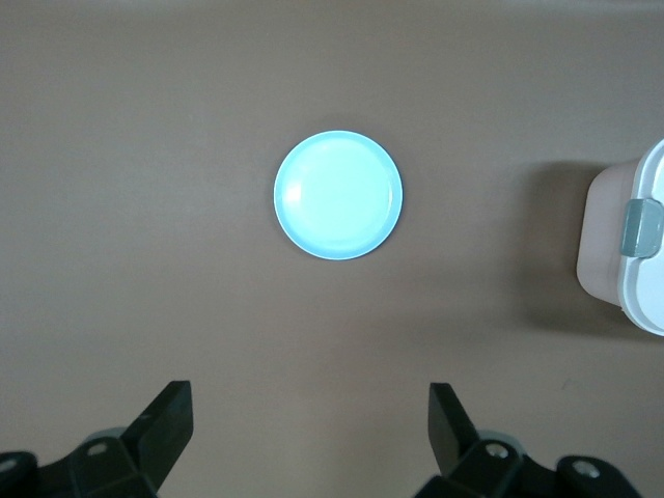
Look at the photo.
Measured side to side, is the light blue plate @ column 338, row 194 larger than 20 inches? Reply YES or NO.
NO
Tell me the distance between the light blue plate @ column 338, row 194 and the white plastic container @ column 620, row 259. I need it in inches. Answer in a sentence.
distance from the light blue plate @ column 338, row 194 to the white plastic container @ column 620, row 259 is roughly 14.4 inches
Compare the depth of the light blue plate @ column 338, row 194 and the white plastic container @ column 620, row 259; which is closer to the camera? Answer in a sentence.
In the depth comparison of the light blue plate @ column 338, row 194 and the white plastic container @ column 620, row 259, the closer one is the white plastic container.
